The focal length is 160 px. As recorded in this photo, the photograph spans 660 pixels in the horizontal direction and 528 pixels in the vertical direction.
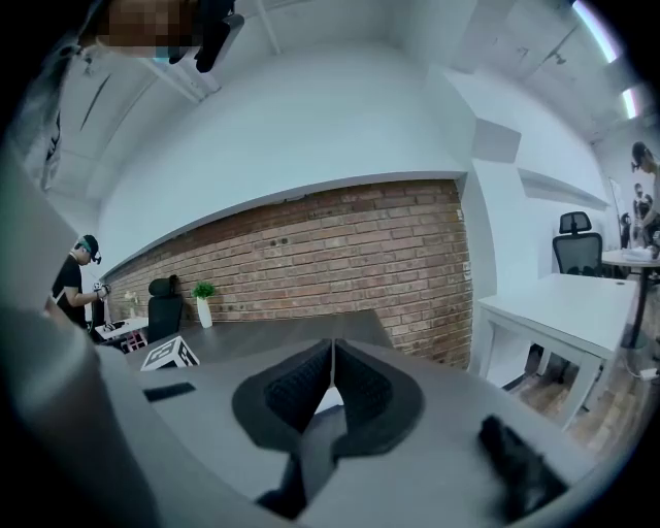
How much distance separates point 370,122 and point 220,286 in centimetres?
136.7

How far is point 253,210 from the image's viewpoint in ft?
2.877

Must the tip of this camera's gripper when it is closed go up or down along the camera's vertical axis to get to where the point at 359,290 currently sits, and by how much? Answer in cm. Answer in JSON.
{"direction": "down", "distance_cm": 9.2}

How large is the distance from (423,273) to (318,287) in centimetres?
59.2

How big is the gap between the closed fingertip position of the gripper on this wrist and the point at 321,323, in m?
0.669

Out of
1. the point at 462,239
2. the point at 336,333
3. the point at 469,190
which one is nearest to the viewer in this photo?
the point at 336,333

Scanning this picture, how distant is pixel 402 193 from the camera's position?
2.626 ft

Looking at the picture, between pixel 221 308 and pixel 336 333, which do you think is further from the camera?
pixel 221 308

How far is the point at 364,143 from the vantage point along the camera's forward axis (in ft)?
2.227

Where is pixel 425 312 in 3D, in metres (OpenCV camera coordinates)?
(0.529, 0.285, 0.797)

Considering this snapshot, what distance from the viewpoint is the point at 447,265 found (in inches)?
30.88

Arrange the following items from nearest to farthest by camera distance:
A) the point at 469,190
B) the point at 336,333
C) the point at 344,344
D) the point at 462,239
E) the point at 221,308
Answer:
the point at 344,344 < the point at 336,333 < the point at 469,190 < the point at 462,239 < the point at 221,308

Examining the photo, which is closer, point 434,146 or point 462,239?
point 434,146

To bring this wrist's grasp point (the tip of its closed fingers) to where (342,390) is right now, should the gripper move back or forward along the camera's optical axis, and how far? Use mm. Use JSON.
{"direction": "back", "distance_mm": 17}

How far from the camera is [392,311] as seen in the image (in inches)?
32.05

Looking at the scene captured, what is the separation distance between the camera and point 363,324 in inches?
25.66

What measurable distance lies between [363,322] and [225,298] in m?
0.890

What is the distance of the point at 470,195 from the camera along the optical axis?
662 mm

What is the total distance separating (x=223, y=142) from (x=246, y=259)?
32.33 inches

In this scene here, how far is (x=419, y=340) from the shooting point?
2.627ft

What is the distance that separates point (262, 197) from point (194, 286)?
87.1 centimetres

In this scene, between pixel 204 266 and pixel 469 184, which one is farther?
pixel 204 266

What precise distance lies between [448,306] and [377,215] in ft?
2.237

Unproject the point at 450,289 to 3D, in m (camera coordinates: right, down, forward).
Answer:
(0.686, 0.152, 0.783)

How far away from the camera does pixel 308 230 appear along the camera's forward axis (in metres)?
0.849

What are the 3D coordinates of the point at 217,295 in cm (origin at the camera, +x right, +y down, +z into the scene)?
(-79.7, 22.0, 91.3)

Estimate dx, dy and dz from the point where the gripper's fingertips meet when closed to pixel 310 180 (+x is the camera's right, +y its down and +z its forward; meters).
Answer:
(-0.102, -0.457, 0.598)
